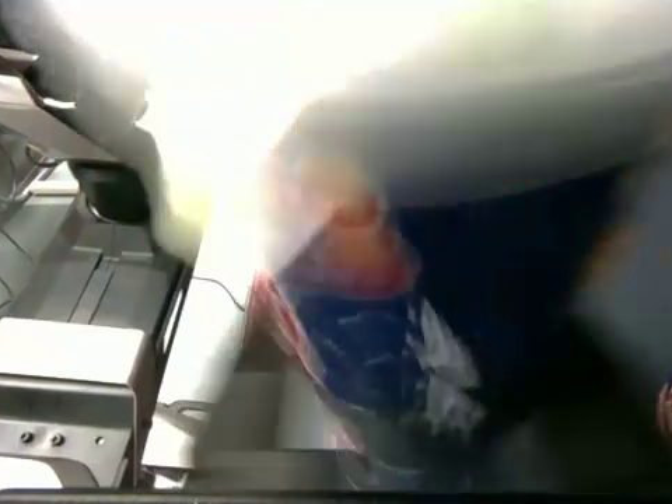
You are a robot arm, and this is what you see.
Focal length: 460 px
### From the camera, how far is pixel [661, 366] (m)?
0.220 meters

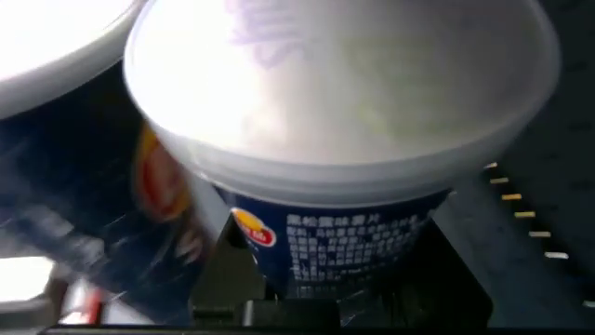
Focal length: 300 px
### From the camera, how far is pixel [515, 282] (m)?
0.222 meters

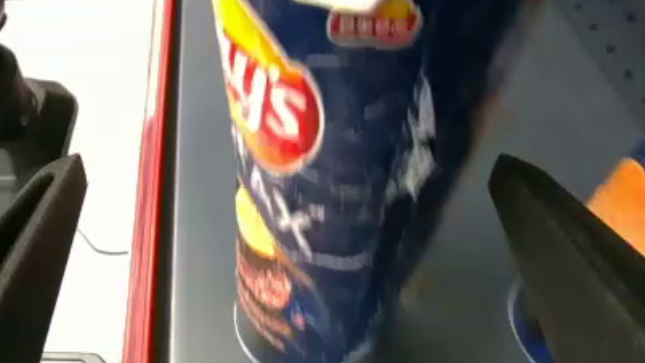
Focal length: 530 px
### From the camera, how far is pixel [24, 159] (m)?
0.470 meters

